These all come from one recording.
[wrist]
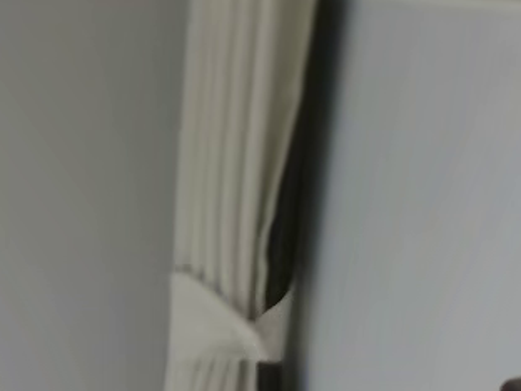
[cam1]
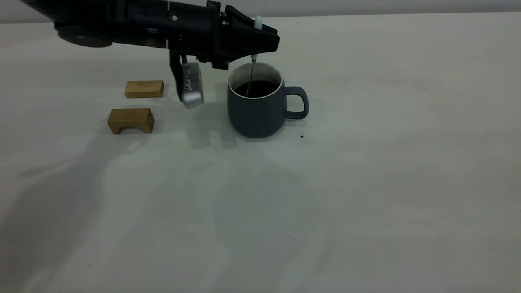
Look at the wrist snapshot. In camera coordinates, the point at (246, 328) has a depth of 1.22 m.
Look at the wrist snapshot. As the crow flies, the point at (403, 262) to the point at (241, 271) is 0.31 m.
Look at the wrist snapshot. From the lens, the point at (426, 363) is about 0.89 m away.
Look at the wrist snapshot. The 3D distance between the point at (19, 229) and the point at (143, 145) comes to 0.21 m.
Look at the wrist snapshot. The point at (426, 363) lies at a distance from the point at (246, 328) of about 0.36 m.
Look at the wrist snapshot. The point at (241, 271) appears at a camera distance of 1.22 m.
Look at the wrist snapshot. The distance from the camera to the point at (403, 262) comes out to 0.96 m.
